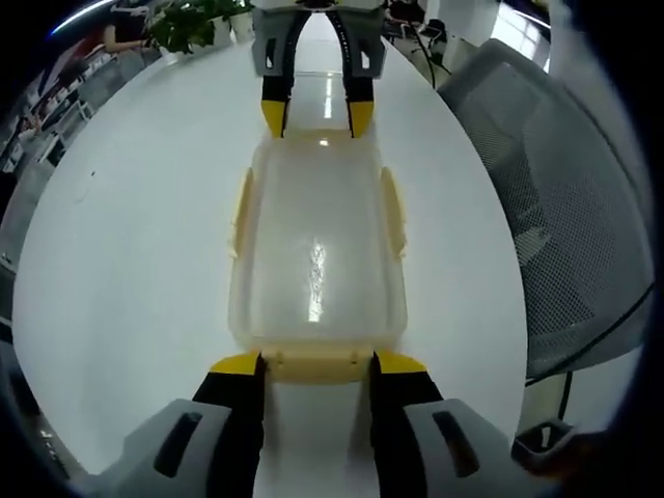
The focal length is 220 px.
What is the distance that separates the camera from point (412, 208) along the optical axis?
0.555ft

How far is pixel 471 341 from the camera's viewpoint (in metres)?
0.129

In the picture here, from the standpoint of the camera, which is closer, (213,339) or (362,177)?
(213,339)

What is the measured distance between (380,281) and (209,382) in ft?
0.365

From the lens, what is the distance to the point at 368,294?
0.433 ft

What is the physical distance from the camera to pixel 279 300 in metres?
0.129

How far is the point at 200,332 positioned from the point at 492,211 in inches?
10.85

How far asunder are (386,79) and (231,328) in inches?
15.48

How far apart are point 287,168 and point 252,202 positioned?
1.61 inches

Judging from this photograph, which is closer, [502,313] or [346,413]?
[346,413]

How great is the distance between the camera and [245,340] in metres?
0.122

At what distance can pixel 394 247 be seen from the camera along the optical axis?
14.5cm

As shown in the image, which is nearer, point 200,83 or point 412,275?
point 412,275

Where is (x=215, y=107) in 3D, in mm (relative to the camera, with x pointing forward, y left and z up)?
(232, 160, 203)

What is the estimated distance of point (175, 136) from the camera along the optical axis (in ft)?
0.690

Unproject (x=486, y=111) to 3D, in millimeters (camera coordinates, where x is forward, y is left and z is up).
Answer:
(220, -243, 215)

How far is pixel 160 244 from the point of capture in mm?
152

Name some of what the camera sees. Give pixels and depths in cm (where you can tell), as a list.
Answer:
- end latch (317, 363): 10.8 cm
- smooth white table (135, 228)
- clear container (317, 254)
- green plant (187, 23)
